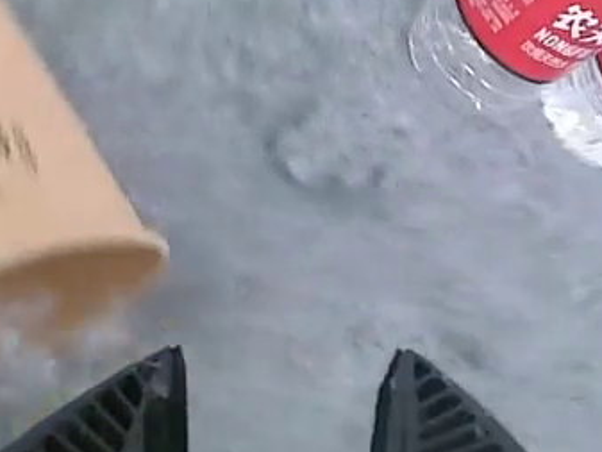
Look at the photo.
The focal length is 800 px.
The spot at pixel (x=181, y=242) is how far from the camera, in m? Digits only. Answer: 0.258
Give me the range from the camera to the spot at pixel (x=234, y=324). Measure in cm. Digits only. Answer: 25.9
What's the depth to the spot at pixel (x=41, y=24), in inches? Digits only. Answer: 10.1
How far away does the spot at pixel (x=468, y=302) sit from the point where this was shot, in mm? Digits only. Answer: 319
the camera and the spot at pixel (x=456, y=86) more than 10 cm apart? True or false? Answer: True
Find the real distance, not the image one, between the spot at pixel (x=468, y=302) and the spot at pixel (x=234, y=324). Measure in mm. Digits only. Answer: 105
